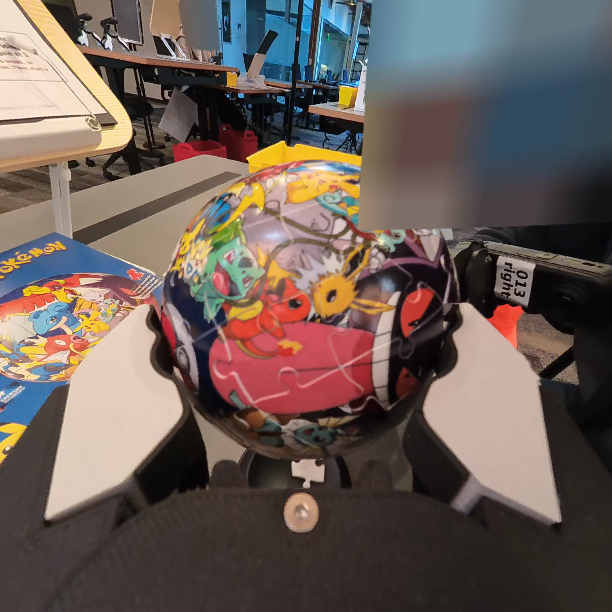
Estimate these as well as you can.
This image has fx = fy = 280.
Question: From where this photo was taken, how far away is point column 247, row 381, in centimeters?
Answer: 8.5 cm.

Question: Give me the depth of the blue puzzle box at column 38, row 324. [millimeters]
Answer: 217 mm.

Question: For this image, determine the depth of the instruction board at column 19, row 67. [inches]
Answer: 10.5 in.

